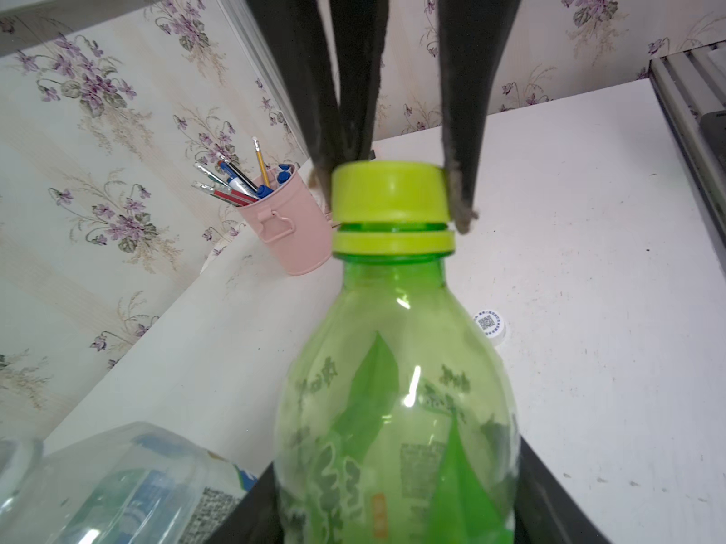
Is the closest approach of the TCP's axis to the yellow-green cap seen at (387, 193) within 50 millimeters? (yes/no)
no
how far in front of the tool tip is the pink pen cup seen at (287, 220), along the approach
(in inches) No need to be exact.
12 inches
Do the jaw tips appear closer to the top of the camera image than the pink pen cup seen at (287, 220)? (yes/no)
no
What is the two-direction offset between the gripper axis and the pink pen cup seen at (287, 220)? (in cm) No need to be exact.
15 centimeters to the left / 3 centimeters down
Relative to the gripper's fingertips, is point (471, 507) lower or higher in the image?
lower
